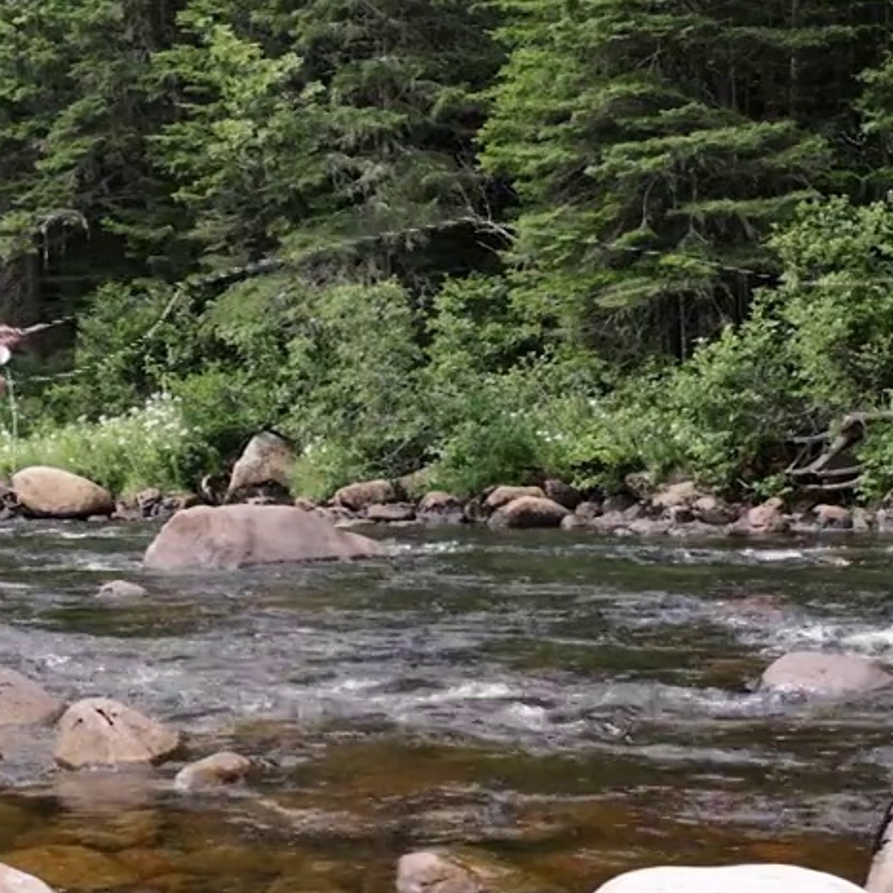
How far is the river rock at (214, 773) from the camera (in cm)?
647.3
